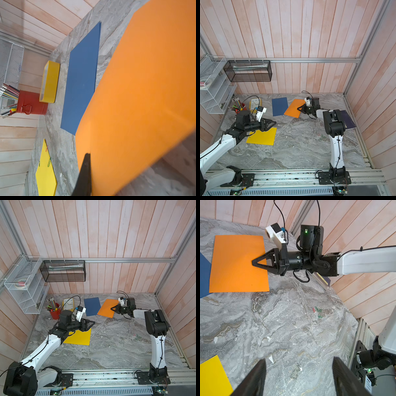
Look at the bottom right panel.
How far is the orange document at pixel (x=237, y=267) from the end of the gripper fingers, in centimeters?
32
